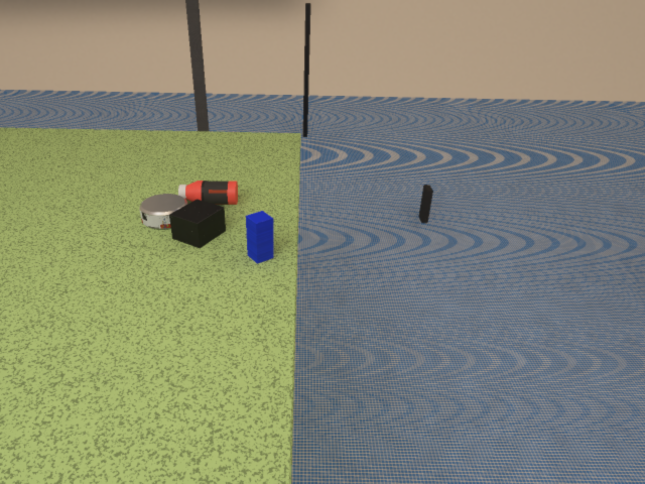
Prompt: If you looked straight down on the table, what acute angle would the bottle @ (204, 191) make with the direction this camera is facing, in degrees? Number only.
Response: 86

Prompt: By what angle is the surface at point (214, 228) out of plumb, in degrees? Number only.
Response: 0

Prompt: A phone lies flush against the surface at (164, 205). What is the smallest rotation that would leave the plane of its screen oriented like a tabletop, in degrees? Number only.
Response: 0

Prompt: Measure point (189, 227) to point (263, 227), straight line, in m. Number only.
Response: 0.136

